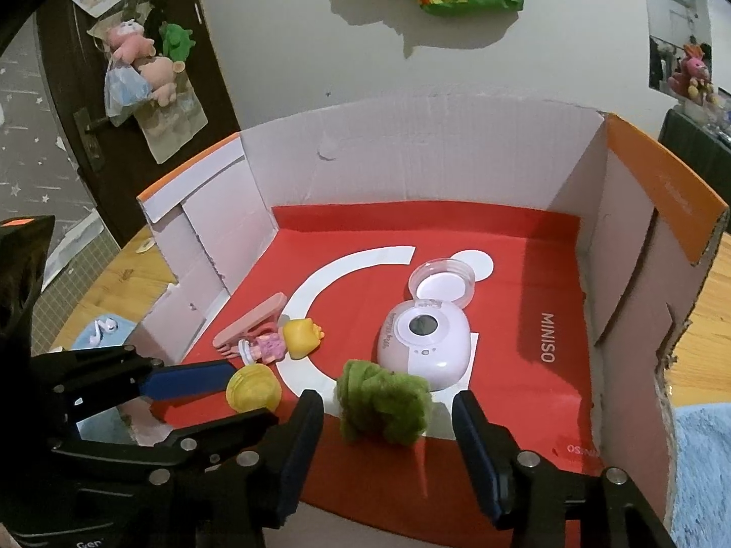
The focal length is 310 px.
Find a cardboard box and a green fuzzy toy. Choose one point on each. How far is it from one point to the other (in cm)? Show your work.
Cardboard box: at (594, 225), depth ~ 17.3 cm
Green fuzzy toy: at (380, 401), depth ~ 11.9 cm
Difference across the image ~ 17.4 cm
Depth difference = 17.3 - 11.9 = 5.4 cm
Distance = sqrt(difference across the image**2 + depth difference**2) = sqrt(17.4**2 + 5.4**2) = 18.2 cm
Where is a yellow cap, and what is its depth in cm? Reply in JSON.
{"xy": [254, 387], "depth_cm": 15.1}
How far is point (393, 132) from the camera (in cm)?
18.7
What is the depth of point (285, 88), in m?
1.025
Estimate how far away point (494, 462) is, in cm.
7.3
